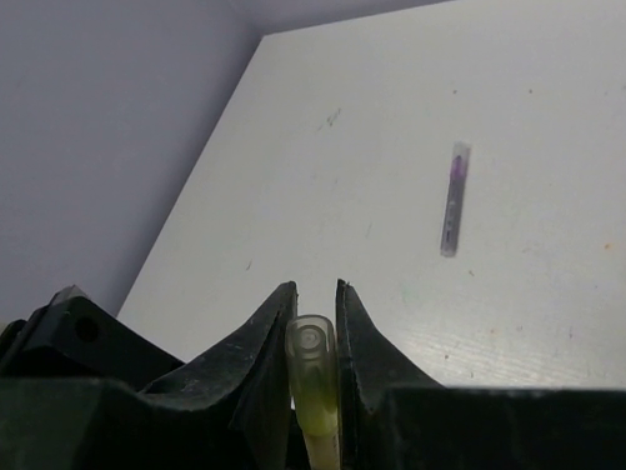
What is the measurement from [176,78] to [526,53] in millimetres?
525

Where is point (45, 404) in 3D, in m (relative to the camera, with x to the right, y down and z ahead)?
(-0.019, 0.012, 0.035)

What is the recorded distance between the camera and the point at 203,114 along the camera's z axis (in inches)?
32.45

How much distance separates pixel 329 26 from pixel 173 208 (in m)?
0.364

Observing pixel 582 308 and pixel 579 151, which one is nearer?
pixel 582 308

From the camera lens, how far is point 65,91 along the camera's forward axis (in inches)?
26.32

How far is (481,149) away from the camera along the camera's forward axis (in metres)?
0.474

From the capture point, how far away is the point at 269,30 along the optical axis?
2.776ft

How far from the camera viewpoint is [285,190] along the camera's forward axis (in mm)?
626

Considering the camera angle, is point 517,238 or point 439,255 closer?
point 517,238

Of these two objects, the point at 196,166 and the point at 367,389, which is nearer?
the point at 367,389

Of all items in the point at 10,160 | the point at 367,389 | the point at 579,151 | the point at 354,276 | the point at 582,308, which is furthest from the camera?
the point at 10,160

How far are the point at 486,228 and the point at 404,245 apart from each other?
82 millimetres

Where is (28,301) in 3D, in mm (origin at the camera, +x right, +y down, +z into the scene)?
(-379, 89, 664)

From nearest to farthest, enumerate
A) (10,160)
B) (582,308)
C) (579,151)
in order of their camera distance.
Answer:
(582,308) → (579,151) → (10,160)

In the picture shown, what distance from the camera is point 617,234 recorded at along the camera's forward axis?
14.37 inches

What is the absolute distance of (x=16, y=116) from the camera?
2.068ft

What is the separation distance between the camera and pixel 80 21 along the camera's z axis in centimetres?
67.2

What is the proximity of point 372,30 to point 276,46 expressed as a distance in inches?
7.86

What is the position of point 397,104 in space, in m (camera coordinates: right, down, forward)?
(0.100, -0.153, 0.572)

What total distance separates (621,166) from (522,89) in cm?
13.3

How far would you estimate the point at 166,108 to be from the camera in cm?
77.6

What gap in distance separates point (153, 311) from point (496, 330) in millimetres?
469
